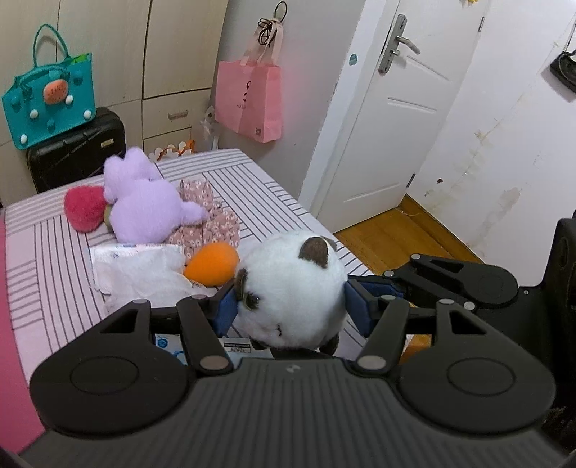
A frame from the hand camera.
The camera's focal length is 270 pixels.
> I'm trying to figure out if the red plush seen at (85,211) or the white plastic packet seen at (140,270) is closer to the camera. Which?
white plastic packet
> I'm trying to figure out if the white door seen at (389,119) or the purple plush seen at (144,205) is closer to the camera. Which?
purple plush
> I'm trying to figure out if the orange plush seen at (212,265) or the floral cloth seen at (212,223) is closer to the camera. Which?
orange plush
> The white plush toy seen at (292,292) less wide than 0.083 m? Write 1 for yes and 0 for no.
1
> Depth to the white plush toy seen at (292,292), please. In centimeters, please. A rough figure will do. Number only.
13
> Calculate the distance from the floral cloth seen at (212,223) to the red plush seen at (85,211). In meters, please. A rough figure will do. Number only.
0.15
